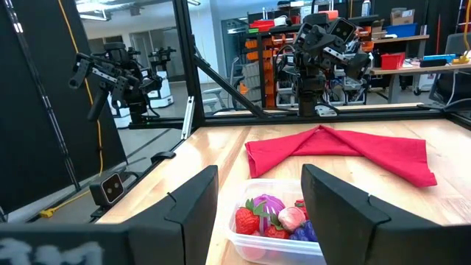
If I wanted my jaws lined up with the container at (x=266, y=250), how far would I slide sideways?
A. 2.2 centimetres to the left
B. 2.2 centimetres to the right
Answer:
B
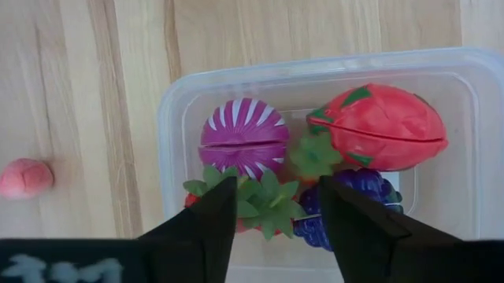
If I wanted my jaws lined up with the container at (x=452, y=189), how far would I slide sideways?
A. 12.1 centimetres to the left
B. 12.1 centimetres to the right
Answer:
B
